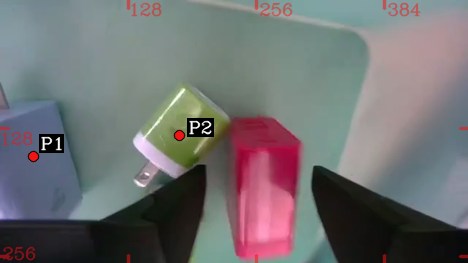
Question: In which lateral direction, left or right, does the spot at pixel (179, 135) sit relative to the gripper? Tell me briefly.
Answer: The spot at pixel (179, 135) lies to the gripper's left.

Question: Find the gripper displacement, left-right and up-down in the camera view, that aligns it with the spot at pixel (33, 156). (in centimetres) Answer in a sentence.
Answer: Before approaching the spot at pixel (33, 156), the arm must first move 9 centimeters to the left and 1 centimeter up.

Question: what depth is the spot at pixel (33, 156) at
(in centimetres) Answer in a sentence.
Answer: Measured from the camera, the spot at pixel (33, 156) is 9 centimeters away.

